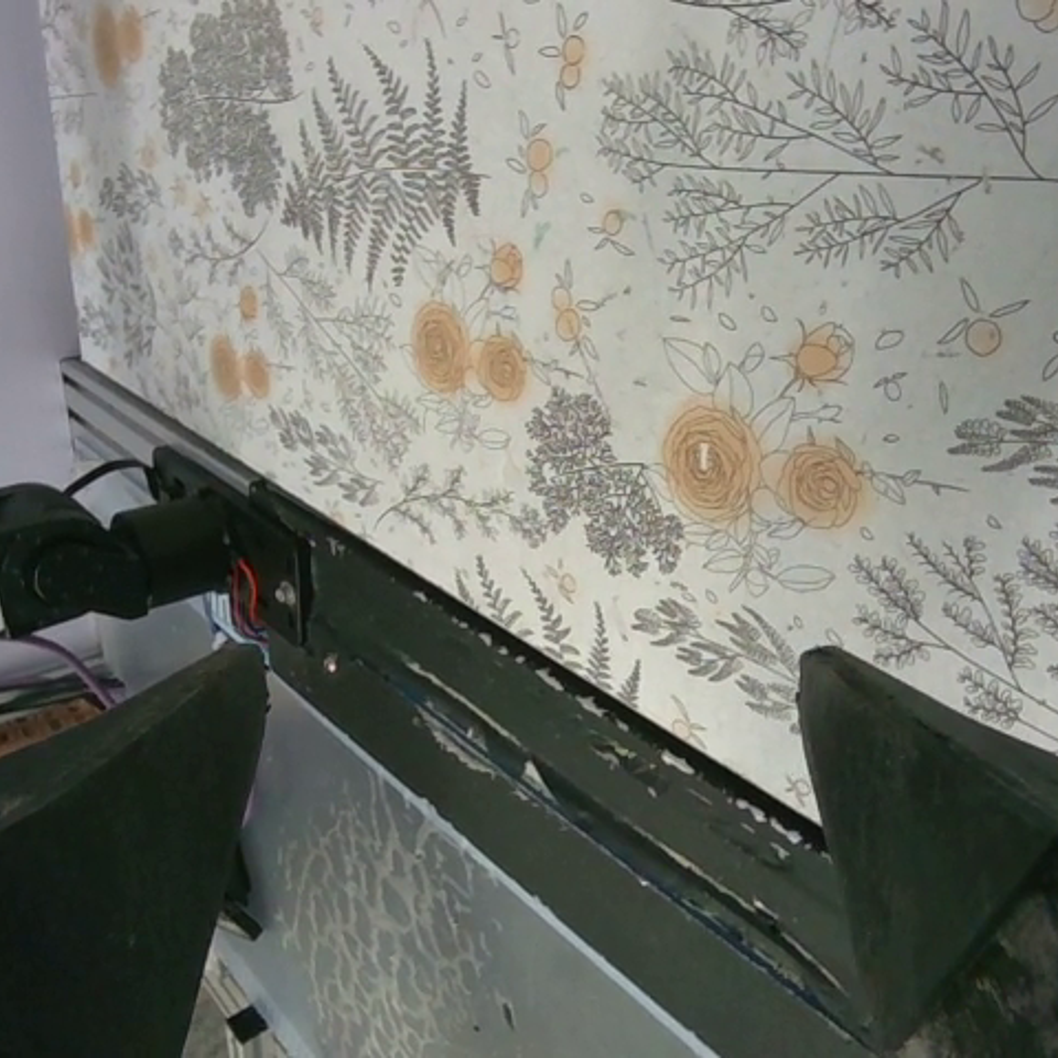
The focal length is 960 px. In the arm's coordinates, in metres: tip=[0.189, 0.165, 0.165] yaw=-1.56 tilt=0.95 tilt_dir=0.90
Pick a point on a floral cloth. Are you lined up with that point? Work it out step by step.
Floral cloth: pixel (880, 329)
Where the gripper would land, going straight down: (988, 469)
Gap right in the image ≈ -0.035 m
Gap up in the image ≈ 0.033 m
Image right, in the arm's axes = (cos(yaw), sin(yaw)) = (cos(-1.56), sin(-1.56)) = (0.011, -1.000)
Image up, in the arm's axes = (-sin(yaw), cos(yaw)) = (1.000, 0.011)
Move = gap right × image right + gap up × image up = -0.035 × (0.011, -1.000) + 0.033 × (1.000, 0.011) = (0.033, 0.035) m
Goal = tip + move = (0.189, 0.165) + (0.033, 0.035) = (0.222, 0.200) m
Distance to move = √(0.033² + 0.035²) = 0.048 m
Lined up (within 0.02 m)? 0.048 ≥ 0.02, so no
